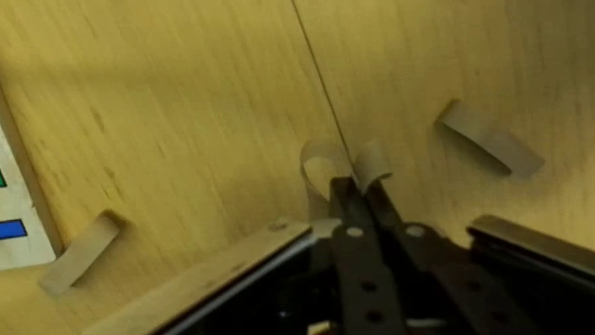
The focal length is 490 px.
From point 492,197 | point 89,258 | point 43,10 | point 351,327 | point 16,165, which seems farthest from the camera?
point 492,197

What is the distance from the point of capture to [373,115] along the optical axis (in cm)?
22.4

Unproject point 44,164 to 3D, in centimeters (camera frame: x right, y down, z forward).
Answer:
(-11.3, -0.1, 21.5)

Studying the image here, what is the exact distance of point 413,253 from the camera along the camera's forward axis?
0.122m

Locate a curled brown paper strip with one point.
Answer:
(373, 162)

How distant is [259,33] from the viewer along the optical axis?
7.83 inches

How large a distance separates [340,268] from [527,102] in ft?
0.538

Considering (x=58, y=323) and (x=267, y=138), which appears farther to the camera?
(x=58, y=323)

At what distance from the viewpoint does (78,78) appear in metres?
0.198

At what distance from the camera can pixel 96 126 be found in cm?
20.9

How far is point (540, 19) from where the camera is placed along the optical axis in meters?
0.213

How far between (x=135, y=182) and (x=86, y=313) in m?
0.087

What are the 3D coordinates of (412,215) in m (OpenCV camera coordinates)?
(0.059, 0.024, 0.255)

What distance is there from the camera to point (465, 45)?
0.703ft

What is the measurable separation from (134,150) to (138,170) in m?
0.011

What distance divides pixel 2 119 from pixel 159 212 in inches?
3.09

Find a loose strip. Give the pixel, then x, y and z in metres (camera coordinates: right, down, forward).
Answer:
[490,137], at (0.088, -0.014, 0.231)

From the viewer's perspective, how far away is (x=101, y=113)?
20.6 centimetres

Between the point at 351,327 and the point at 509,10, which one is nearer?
the point at 351,327
